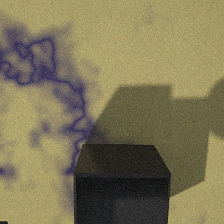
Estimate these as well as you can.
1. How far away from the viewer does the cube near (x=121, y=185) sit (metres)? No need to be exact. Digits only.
0.09
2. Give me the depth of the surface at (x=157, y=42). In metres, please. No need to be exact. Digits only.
0.11
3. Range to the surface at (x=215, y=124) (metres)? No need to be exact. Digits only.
0.12
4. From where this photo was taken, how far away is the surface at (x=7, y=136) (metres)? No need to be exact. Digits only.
0.12
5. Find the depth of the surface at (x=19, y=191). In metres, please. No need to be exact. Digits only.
0.12
